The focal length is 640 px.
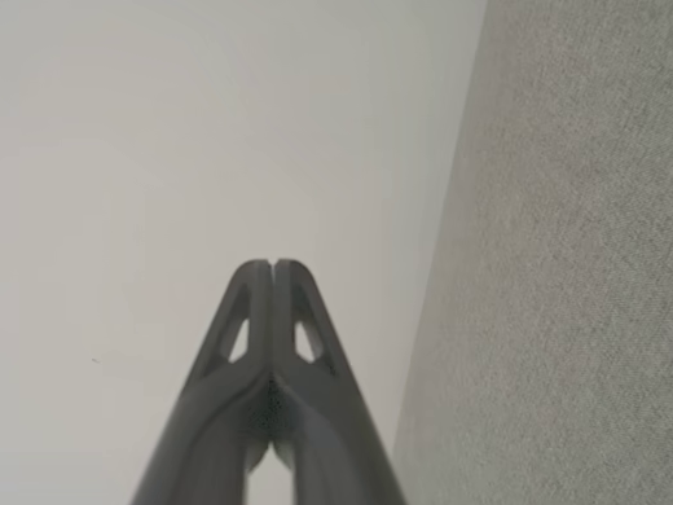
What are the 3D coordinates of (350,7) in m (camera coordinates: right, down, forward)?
(0.012, -0.210, 0.532)

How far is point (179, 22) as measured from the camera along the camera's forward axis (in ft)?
1.66

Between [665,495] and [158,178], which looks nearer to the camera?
[665,495]

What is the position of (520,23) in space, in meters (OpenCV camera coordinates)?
(0.086, -0.106, 0.296)

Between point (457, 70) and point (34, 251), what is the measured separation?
44.3 centimetres

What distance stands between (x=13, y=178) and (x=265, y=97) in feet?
0.81

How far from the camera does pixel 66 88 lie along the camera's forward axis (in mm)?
520

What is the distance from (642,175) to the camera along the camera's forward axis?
0.21 m

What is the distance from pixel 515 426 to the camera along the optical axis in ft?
1.02

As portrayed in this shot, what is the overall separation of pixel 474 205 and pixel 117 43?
33.2 centimetres

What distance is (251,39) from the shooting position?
528 millimetres

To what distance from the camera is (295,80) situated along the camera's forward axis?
55.4 centimetres

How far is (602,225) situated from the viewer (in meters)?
0.23

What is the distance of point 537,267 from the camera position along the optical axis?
282 millimetres

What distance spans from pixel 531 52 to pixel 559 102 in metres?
0.04

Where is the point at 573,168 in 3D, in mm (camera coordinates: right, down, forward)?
(88, -32, 248)

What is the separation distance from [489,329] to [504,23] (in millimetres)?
153

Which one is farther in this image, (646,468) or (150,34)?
(150,34)

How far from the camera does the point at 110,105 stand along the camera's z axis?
532mm

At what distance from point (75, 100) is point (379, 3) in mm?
279
